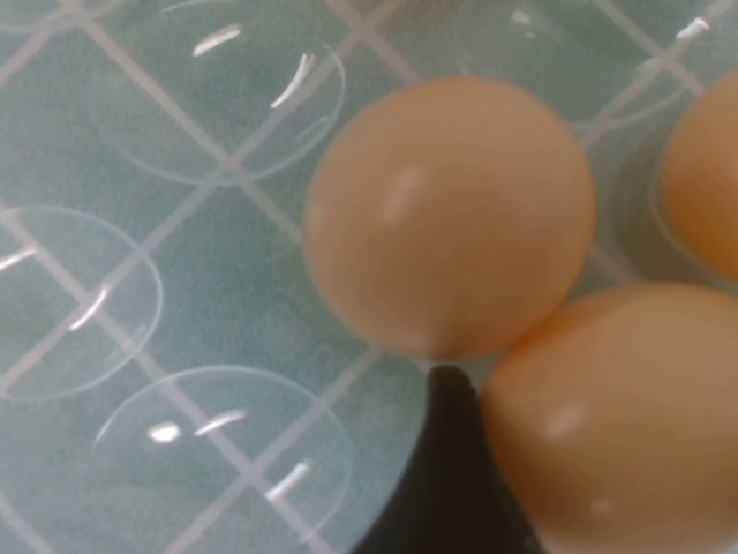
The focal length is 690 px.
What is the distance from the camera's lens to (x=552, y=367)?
10.2 centimetres

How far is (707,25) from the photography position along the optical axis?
13.9 centimetres

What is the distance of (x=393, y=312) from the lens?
0.344 ft

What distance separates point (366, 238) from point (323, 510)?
60mm

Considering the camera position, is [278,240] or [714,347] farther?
[278,240]

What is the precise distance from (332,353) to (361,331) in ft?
0.083

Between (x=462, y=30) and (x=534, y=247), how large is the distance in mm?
62

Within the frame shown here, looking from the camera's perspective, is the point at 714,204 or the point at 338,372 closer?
the point at 714,204

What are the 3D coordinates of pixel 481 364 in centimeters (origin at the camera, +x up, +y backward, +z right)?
(-1.5, -13.0, 2.3)

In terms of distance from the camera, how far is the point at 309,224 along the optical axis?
111mm

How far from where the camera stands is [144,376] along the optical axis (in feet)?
0.454

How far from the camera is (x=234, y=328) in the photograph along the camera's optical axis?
0.138 m

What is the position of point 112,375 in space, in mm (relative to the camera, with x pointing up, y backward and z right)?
(-18, -139, -49)

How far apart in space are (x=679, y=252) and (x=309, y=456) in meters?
0.082

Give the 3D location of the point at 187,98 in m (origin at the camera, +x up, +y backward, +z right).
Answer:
(0.038, -0.142, -0.035)

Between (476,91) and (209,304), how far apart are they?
0.223ft

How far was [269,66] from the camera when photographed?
0.142 meters

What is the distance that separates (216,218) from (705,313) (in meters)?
0.089

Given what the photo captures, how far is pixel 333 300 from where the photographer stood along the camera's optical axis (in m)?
0.112

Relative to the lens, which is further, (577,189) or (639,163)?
(639,163)

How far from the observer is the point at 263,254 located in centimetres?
13.9
